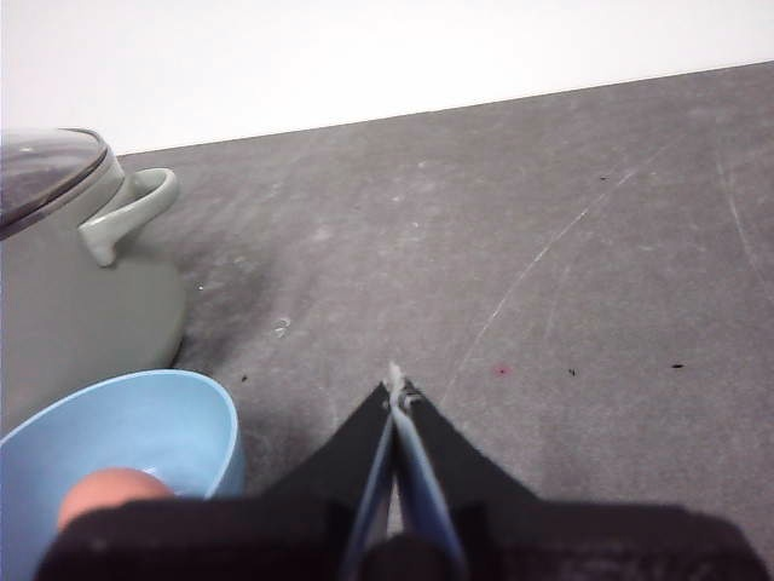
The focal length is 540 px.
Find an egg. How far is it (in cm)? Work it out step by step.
Position in the image: (113, 494)
Edge pixels: (61, 506), (154, 477)
Apparent span = √((154 - 61)² + (506 - 477)²) = 97 px
True span ≈ 4.2 cm
Depth = focal length · true span / apparent span = 540 · 4.2 / 97 = 23.4 cm
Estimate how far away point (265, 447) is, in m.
0.29
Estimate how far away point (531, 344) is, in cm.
32.3
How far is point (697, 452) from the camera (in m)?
0.24
